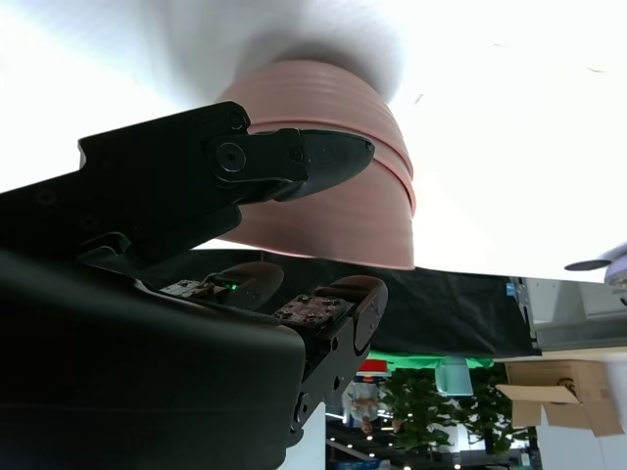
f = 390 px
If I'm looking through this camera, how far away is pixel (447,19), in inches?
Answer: Looks like 7.3 inches.
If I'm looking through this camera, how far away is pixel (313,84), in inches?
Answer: Looks like 6.9 inches.
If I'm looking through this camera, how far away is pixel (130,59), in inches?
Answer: Looks like 8.3 inches.
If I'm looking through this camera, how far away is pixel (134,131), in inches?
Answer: Looks like 3.0 inches.
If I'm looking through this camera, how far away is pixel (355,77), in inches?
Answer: Looks like 7.3 inches.
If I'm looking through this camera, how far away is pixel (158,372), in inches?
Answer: Looks like 2.5 inches.
